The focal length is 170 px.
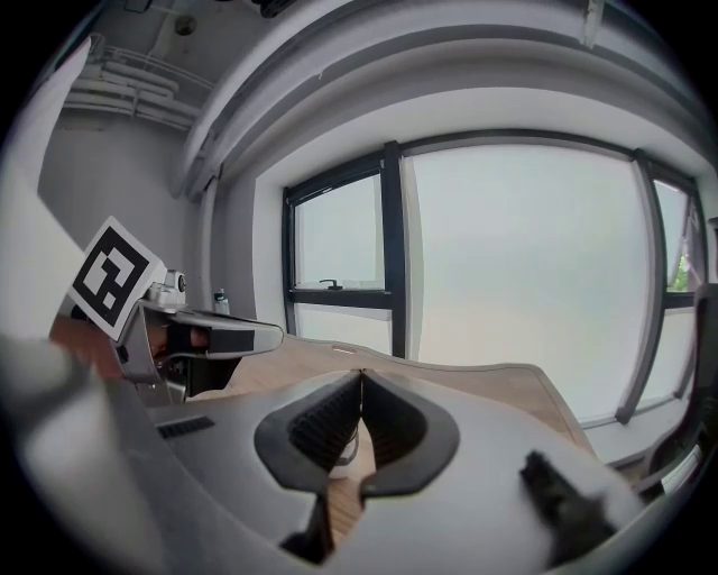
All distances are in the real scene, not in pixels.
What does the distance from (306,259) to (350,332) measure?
0.646 meters

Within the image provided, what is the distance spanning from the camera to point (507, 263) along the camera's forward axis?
67.3cm

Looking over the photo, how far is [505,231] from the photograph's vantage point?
0.665 m

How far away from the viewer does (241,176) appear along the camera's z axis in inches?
45.67

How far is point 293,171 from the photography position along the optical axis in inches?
40.66

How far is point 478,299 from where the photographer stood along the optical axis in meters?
0.754

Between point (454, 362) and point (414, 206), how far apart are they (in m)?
0.895

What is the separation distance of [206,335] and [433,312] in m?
0.928

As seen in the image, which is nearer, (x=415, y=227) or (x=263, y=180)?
(x=415, y=227)

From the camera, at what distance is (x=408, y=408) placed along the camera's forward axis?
6.6cm

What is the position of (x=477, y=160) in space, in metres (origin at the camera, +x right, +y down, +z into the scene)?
(0.623, -0.680, 0.681)

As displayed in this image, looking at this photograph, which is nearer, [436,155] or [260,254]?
[436,155]

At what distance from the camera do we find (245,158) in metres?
1.047

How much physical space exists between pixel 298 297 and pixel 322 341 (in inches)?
25.29

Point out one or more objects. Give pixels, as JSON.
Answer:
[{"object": "pale cup", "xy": [348, 452]}]

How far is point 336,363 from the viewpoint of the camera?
0.543 metres

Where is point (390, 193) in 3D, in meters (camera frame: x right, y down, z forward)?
(0.155, -0.489, 0.824)
